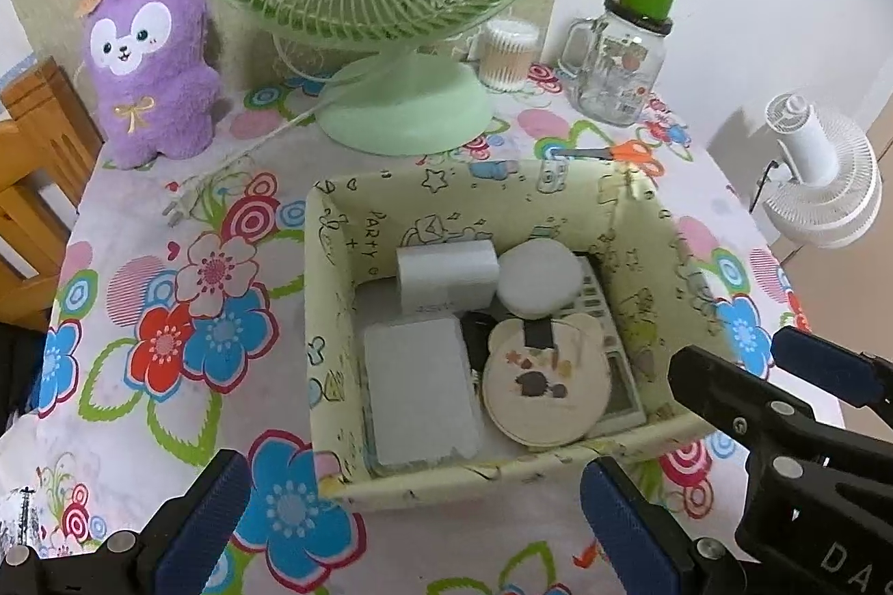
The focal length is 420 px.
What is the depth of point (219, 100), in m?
0.385
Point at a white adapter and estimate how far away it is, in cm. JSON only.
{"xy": [446, 273], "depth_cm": 22.6}
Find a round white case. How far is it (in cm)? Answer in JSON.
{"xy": [539, 277], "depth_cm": 23.4}
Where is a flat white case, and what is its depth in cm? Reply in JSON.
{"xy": [419, 390], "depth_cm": 21.4}
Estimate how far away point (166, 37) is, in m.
0.245
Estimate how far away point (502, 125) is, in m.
0.364
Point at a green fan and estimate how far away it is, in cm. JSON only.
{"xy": [402, 113], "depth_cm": 33.8}
